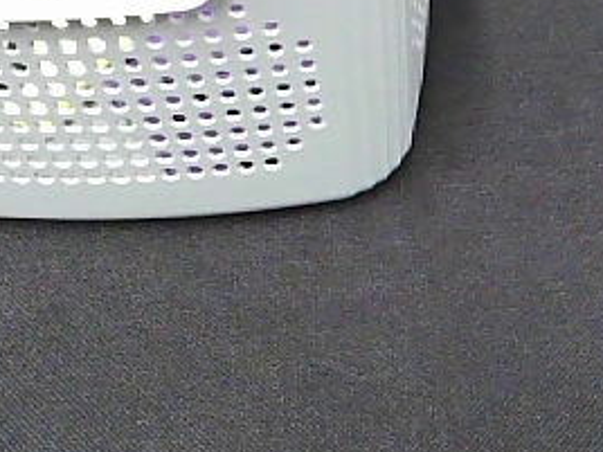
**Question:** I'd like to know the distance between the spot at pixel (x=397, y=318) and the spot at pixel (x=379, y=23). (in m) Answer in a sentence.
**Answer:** From the spot at pixel (x=397, y=318) to the spot at pixel (x=379, y=23) it is 0.106 meters.

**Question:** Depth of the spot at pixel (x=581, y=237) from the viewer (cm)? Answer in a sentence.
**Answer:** From the lens, the spot at pixel (x=581, y=237) is about 40.6 centimeters away.

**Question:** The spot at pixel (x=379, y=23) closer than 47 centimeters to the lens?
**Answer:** Yes.

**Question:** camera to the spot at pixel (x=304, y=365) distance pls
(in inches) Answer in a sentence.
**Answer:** In camera coordinates, the spot at pixel (x=304, y=365) has a depth of 15.3 inches.

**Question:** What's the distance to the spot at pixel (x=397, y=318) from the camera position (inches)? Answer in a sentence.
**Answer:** The estimated depth of the spot at pixel (x=397, y=318) from the camera is 15.6 inches.

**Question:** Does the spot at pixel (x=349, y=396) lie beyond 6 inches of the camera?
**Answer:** Yes.

